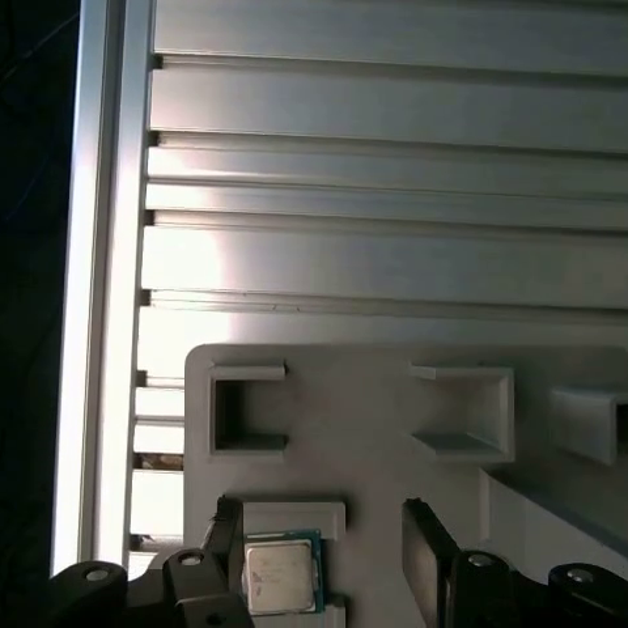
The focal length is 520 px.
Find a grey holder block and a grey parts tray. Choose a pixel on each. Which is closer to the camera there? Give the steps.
Grey holder block: pixel (598, 424), depth ≈ 21.5 cm
Grey parts tray: pixel (348, 431), depth ≈ 24.6 cm
Compare the depths: 21.5 < 24.6
Closer to the camera: grey holder block
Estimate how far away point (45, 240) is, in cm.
108.0
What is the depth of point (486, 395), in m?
0.224
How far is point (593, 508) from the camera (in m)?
0.247
